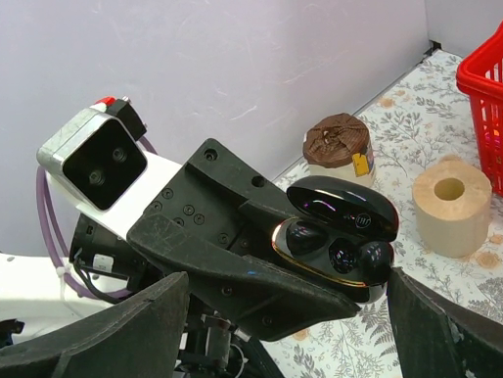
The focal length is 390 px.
Prompt: The tan tape roll at (x=452, y=192) less wide than 20 centimetres? Write 1 for yes and 0 for no.
Response: 1

Prompt: The tan tape roll at (x=452, y=192) — how long is it?
Response: 14.5 centimetres

